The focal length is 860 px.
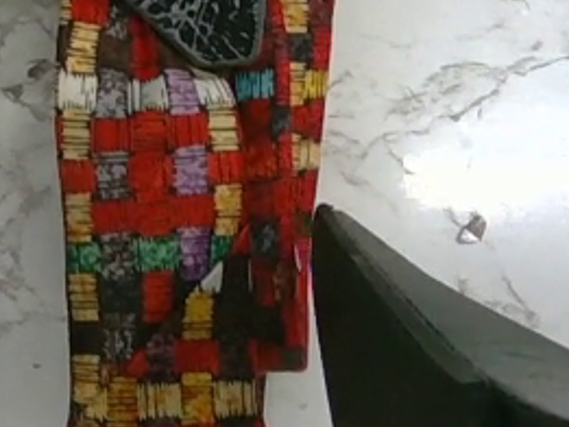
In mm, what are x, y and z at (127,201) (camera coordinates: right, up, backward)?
(-27, 2, -147)

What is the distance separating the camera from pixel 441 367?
90 millimetres

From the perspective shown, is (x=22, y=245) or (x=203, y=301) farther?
(x=22, y=245)

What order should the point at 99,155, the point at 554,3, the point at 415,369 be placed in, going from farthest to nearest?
the point at 554,3 → the point at 99,155 → the point at 415,369

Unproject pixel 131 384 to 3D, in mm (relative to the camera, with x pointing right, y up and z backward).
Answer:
(-27, -31, -154)

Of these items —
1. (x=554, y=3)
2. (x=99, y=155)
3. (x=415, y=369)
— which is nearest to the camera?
(x=415, y=369)

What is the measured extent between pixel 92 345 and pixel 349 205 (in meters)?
0.064

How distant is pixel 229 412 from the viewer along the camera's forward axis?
159 millimetres

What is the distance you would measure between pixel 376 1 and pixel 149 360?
84 millimetres

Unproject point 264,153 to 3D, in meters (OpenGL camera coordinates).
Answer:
(-0.004, 0.010, -0.150)

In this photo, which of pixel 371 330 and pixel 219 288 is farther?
pixel 219 288

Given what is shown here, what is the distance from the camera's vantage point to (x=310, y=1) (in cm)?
14.8

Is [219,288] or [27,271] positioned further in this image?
[27,271]

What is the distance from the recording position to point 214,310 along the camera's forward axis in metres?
0.154

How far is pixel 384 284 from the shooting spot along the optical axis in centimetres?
11.3

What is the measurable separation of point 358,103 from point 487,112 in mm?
26

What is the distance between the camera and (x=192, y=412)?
0.516ft

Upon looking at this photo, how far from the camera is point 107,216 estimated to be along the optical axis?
5.78 inches

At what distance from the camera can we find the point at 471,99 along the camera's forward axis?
18.1cm

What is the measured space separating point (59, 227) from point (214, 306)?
52 mm

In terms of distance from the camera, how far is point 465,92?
181mm

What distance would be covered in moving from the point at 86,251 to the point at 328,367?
0.045 metres

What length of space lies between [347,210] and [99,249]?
60 mm
